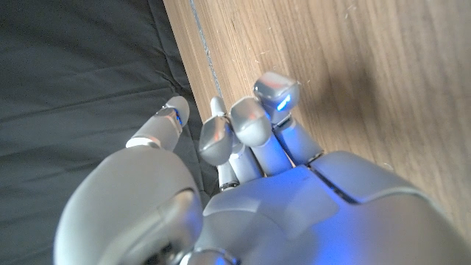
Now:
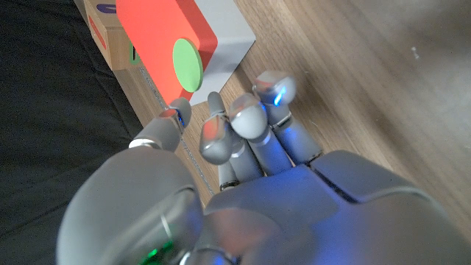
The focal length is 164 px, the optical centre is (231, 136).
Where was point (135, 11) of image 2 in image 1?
out of view
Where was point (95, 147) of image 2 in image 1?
[129, 51]
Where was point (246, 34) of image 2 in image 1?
out of view
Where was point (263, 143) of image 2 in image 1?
moved
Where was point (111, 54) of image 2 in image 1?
out of view
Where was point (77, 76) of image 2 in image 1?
out of view
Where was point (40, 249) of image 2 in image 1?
[83, 129]
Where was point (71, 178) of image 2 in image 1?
[107, 76]
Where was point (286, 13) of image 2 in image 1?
out of view
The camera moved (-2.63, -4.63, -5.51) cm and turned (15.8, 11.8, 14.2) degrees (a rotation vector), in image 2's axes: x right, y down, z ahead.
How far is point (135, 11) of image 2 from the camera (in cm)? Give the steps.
Same point in image 1: out of view, so can't triangulate
Depth ≈ 19.3 cm
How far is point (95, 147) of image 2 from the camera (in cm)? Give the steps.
Same point in image 1: (129, 51)
Lens distortion: small, but non-square pixels can throw off triangulation
Depth ≈ 57.6 cm
